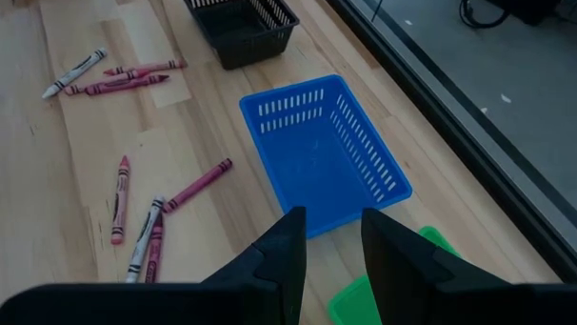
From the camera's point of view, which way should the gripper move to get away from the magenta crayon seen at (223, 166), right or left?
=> right
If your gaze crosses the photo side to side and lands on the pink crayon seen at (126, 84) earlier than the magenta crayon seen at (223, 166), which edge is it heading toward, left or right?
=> right
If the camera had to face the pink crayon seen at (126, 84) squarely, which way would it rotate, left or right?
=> left
